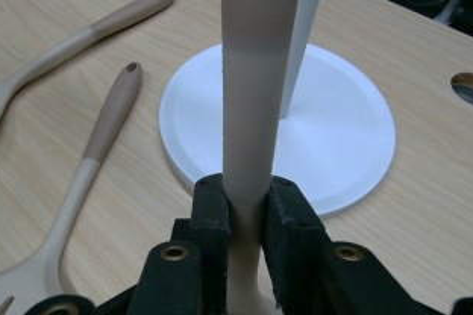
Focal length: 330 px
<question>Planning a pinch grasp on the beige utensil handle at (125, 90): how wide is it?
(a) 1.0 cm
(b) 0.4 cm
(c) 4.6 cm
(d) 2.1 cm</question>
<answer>(d) 2.1 cm</answer>
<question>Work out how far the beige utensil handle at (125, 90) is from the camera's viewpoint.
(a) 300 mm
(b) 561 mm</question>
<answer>(a) 300 mm</answer>
